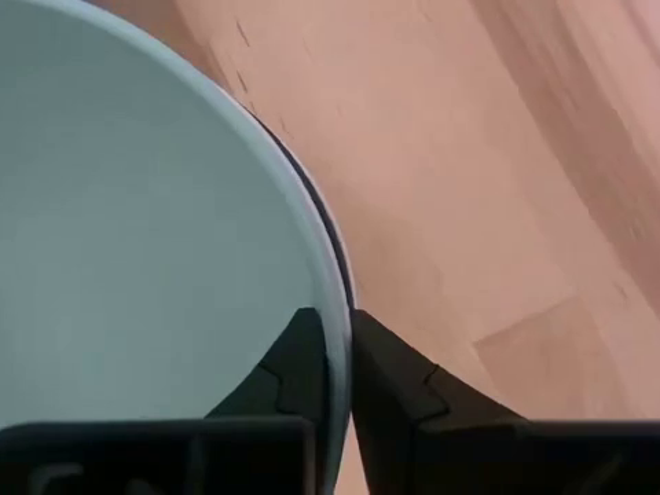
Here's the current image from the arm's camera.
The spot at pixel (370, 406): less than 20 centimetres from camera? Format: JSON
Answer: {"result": true}
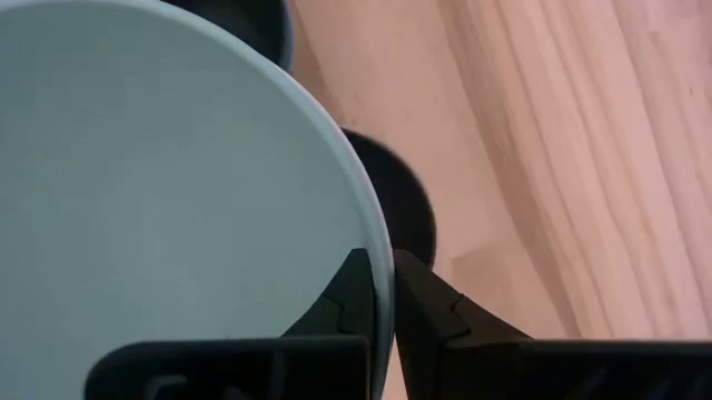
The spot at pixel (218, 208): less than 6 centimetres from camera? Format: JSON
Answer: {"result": false}
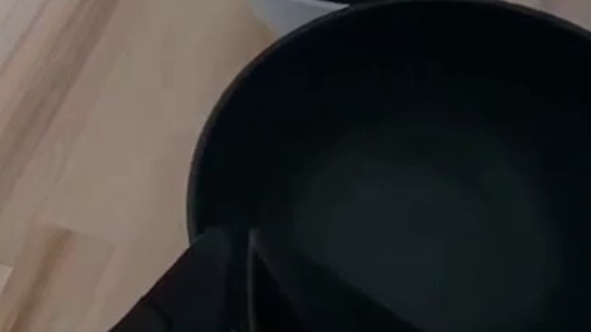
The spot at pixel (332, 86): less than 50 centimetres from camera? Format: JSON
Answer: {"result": true}
